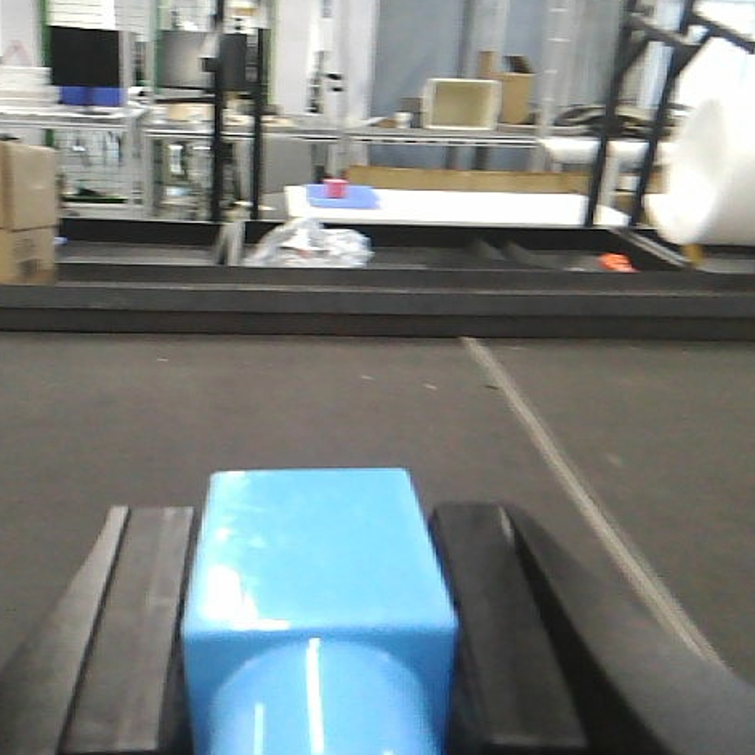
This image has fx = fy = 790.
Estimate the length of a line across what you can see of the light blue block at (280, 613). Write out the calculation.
True span ≈ 2.9 cm
Edges: (183, 613), (456, 613)
Span in pixels = 456 - 183 = 273 px
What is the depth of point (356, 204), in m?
2.48
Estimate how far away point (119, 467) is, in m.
0.85
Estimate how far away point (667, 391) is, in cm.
108.7
